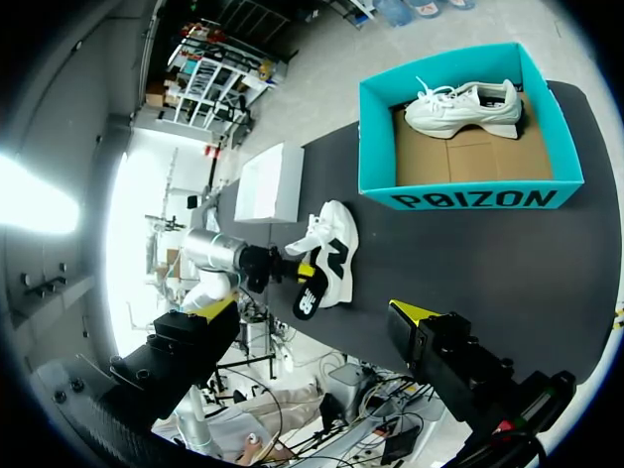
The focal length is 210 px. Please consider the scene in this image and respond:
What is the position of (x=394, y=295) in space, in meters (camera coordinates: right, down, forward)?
(0.195, 0.148, 0.459)

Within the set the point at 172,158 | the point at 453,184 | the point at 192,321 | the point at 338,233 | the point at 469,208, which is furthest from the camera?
the point at 172,158

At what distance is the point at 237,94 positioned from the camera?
3.44 m

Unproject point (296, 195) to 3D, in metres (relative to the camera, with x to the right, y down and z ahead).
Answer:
(-0.058, -0.139, 0.756)

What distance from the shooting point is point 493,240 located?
297mm

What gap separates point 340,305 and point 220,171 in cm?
461.0

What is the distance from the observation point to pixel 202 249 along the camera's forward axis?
1.722ft

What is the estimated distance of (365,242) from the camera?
537 millimetres

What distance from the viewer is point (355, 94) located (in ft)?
5.28

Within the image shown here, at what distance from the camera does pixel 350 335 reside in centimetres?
53.9

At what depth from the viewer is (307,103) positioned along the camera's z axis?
2154 mm

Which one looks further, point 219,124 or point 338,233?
point 219,124

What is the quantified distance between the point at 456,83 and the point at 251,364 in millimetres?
3413

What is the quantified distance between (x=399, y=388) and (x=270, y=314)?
1555 millimetres

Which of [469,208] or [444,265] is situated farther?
[444,265]

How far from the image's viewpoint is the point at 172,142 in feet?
12.29

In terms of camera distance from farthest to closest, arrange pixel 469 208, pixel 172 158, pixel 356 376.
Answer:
pixel 172 158
pixel 356 376
pixel 469 208

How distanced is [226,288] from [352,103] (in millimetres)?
1829

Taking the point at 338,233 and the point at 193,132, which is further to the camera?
the point at 193,132

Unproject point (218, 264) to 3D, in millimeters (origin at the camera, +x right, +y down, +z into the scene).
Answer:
(-250, 82, 522)

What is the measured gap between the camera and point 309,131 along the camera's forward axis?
6.765 ft

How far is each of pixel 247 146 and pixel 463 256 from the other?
3658 mm

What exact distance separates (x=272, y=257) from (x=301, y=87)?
8.765ft
